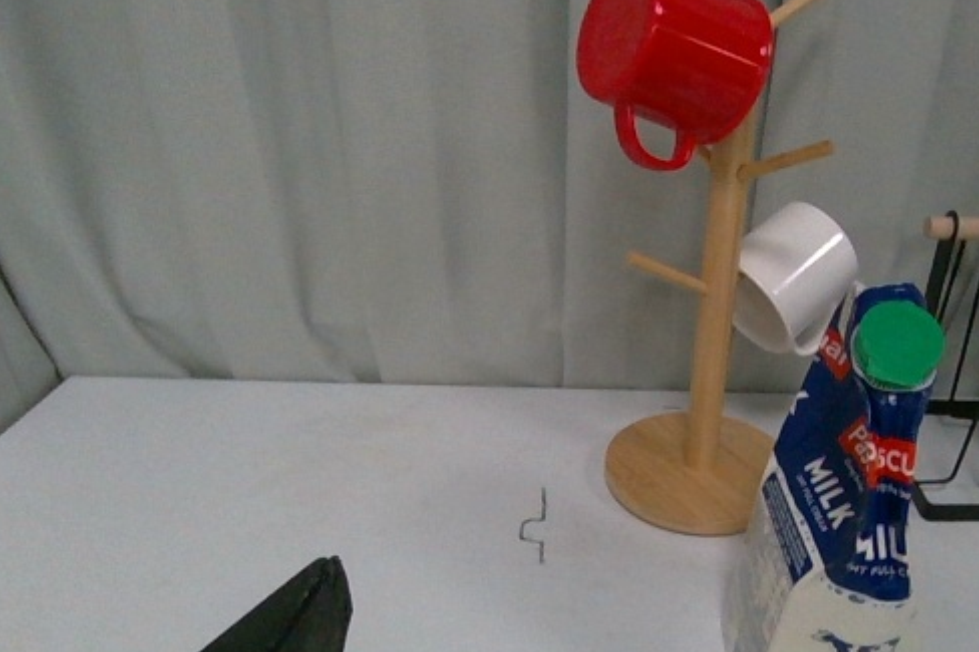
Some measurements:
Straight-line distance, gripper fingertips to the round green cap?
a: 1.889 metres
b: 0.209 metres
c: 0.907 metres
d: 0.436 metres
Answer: b
